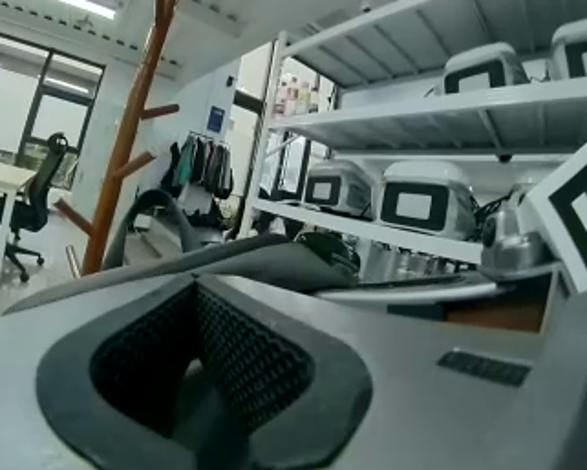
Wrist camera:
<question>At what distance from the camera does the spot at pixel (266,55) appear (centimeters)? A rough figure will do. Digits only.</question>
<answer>449</answer>
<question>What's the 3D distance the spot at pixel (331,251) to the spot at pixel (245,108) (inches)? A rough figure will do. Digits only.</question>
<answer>157</answer>
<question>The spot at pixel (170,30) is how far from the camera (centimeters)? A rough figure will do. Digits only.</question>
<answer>255</answer>
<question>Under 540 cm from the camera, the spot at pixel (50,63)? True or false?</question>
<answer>True.</answer>
